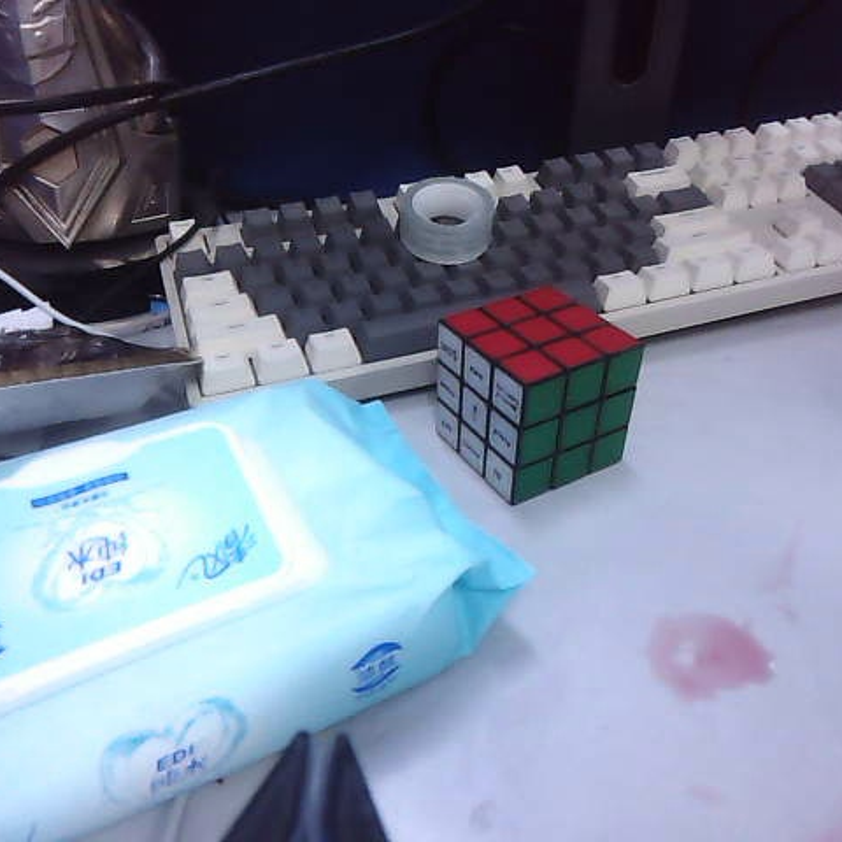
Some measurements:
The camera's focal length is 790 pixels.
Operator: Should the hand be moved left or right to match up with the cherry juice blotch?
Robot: Right
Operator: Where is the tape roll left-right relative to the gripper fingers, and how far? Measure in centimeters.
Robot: Right 3.0 centimeters
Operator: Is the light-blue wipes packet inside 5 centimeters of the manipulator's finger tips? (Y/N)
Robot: N
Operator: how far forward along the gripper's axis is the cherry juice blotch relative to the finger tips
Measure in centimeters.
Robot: 12.3 centimeters
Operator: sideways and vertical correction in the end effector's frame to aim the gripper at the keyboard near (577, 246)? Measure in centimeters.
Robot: Right 9.5 centimeters; down 3.6 centimeters
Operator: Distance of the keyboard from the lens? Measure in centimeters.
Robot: 39.8 centimeters
